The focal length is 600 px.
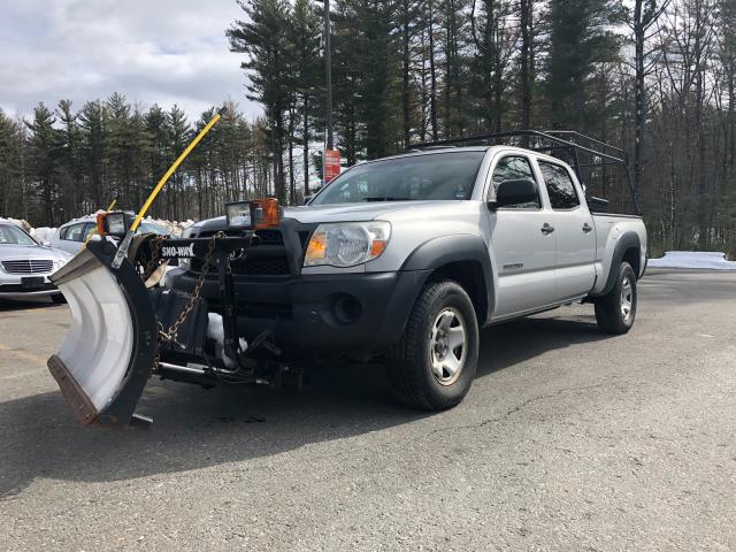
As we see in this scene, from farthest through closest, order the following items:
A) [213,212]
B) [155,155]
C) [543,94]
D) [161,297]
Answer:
[213,212]
[155,155]
[543,94]
[161,297]

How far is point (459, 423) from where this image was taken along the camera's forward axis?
370 centimetres

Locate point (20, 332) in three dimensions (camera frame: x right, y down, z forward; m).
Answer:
(-4.35, 0.71, 7.50)

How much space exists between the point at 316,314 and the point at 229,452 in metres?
0.89

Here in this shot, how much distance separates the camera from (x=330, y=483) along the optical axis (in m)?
2.88

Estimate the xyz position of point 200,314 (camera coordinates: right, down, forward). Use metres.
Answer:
(-0.95, 0.22, 3.41)

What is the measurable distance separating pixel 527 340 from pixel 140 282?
4480 millimetres

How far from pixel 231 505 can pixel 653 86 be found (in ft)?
134

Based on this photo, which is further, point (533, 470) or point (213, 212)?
point (213, 212)

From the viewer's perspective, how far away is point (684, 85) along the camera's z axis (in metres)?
36.8

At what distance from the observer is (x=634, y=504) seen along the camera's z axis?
2.67 metres

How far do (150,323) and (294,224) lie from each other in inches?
40.0

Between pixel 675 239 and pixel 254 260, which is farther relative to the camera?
pixel 675 239

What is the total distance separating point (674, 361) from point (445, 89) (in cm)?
3253

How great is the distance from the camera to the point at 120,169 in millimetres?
54438

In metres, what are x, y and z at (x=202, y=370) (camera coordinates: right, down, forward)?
(-0.91, 0.53, 3.32)

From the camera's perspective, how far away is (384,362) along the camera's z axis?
3.69 metres

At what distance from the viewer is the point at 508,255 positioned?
4594 millimetres

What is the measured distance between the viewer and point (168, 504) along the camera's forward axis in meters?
2.68

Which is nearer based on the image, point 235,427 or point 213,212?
point 235,427

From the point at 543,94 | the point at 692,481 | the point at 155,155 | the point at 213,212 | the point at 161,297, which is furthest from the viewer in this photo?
the point at 213,212

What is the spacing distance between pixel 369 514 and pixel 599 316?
4.88 meters

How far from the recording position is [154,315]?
3.06 meters
